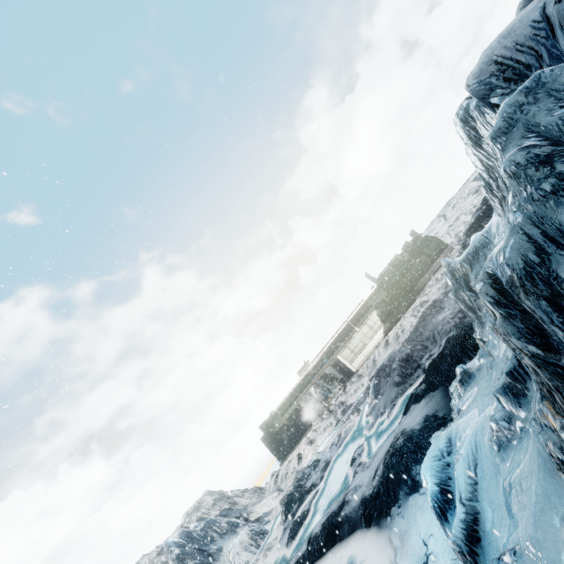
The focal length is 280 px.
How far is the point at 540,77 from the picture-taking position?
11.5 feet

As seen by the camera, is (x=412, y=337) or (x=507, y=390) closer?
(x=507, y=390)

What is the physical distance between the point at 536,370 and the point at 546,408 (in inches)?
30.7

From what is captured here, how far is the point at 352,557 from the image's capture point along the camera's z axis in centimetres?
891

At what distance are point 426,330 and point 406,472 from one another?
10.6 metres

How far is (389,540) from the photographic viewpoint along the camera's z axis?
767 centimetres

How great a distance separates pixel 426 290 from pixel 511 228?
94.9 feet

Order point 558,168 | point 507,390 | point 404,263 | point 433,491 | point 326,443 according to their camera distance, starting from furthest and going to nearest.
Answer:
point 404,263 → point 326,443 → point 433,491 → point 507,390 → point 558,168

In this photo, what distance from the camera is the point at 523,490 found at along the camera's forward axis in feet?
14.6

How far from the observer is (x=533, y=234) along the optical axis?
319 cm

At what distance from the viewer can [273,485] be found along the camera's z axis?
94.9 ft

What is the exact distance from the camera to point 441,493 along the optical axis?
616cm

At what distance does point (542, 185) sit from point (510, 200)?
53 centimetres

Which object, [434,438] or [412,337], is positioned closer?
[434,438]

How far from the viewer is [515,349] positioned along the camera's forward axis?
3.71m

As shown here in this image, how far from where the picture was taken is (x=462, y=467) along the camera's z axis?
600cm

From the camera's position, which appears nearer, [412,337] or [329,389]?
[412,337]

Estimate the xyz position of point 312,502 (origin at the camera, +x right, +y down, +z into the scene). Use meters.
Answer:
(1.73, 12.59, 16.08)

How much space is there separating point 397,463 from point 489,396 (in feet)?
14.9

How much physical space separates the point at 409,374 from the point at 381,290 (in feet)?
66.0

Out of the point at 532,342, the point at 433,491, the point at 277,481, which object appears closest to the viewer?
the point at 532,342

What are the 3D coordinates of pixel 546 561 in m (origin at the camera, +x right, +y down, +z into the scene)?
(3.53, 3.73, 3.76)

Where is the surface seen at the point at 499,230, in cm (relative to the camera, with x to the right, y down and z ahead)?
(465, -110, 603)
